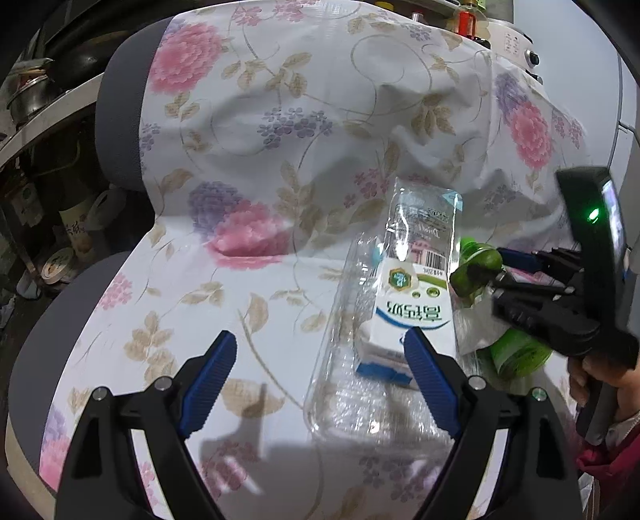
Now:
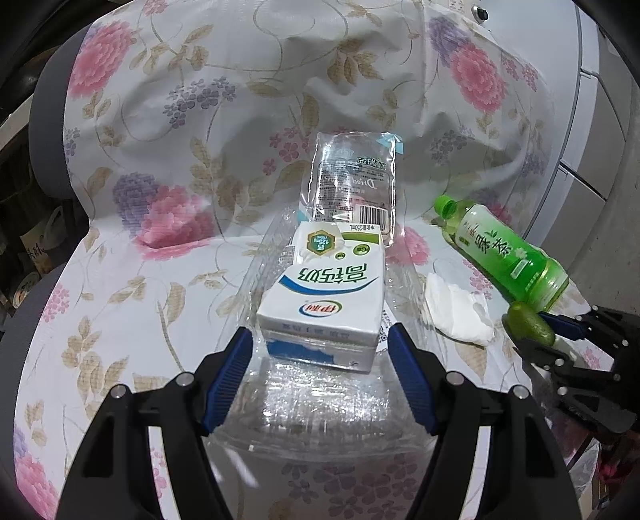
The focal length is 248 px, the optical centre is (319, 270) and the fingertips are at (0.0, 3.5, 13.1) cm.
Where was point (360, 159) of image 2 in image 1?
[430, 209]
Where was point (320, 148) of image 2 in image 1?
[398, 193]
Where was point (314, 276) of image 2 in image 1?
[399, 310]
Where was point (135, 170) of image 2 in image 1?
[218, 179]
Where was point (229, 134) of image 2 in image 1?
[322, 166]
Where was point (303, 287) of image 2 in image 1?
[393, 320]
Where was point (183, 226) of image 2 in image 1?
[261, 241]
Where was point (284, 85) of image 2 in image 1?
[374, 129]
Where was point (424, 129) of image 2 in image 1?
[482, 183]
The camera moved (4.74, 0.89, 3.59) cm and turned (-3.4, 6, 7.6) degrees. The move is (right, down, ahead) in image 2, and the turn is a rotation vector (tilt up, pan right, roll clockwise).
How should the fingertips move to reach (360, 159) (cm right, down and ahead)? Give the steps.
Match in image 1: (430, 209)
Lens distortion: too large to triangulate
Estimated depth ≈ 22.8 cm
Right of the camera ≈ 4.2 cm
Down from the camera ≈ -11.1 cm
Offset = (right, down, depth) - fingertips = (4.2, -11.1, 22.8) - (0.0, 3.5, 13.1) = (4.2, -14.6, 9.7) cm
Between the fingers? no
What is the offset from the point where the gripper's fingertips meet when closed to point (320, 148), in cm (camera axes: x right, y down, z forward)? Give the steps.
Match in image 1: (398, 193)
Lens distortion: too large to triangulate
Estimated depth ≈ 23.6 cm
Right of the camera ≈ 0.1 cm
Down from the camera ≈ -12.7 cm
Offset = (right, down, depth) - fingertips = (0.1, -12.7, 23.6) - (0.0, 3.5, 13.1) = (0.1, -16.2, 10.5) cm
Between the fingers? no
